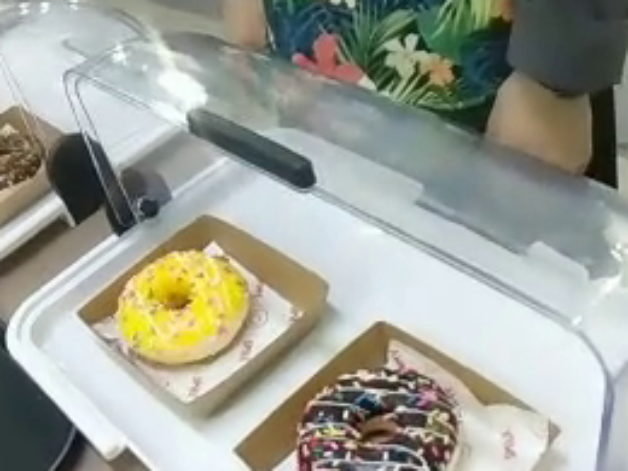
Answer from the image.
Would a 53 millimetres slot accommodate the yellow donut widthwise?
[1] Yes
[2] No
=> [2]
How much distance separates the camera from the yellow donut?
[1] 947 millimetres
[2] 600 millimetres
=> [2]
